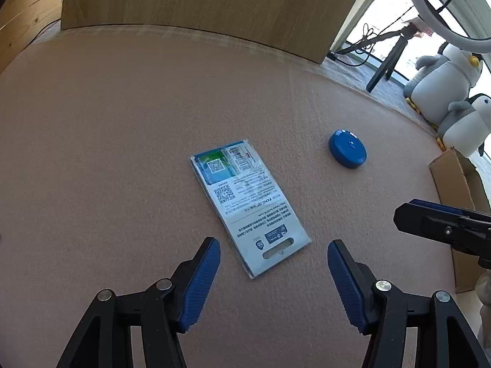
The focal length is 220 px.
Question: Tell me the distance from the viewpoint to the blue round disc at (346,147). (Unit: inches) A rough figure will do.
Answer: about 9 in

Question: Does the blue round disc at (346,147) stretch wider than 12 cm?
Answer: no

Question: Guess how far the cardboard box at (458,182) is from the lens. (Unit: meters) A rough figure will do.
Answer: about 0.27 m

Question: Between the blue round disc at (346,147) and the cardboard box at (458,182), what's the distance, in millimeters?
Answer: about 235 mm

